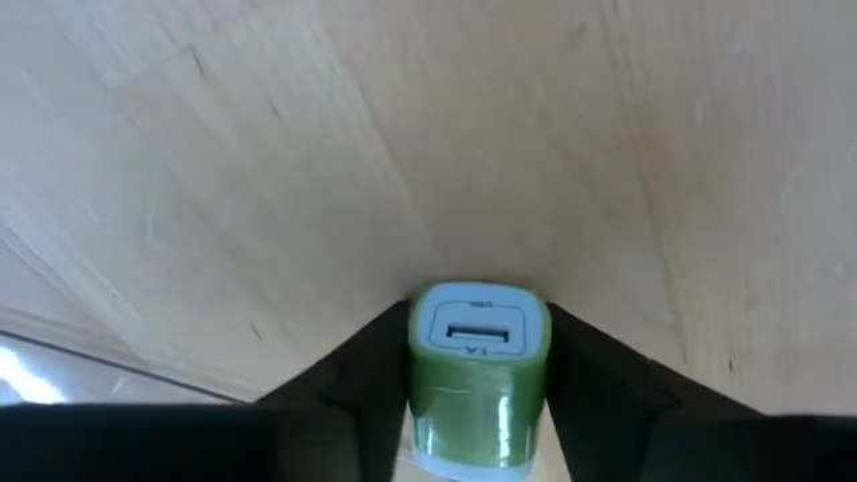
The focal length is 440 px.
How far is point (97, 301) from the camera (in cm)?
11.9
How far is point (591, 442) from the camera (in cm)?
7.5
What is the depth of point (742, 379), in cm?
11.8
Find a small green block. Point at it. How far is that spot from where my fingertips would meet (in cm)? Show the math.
Where the fingertips would meet: pixel (472, 321), depth ≈ 11.0 cm
Small green block: pixel (478, 368), depth ≈ 8.3 cm
Forward = object depth − fingertip depth = 8.3 − 11.0 = -2.7 cm
Right of the fingertips ≈ -0.1 cm
Down from the fingertips ≈ 0.5 cm
Distance = √(forward² + right² + down²) = √((-2.7)² + (-0.1)² + 0.5²) = 2.7 cm
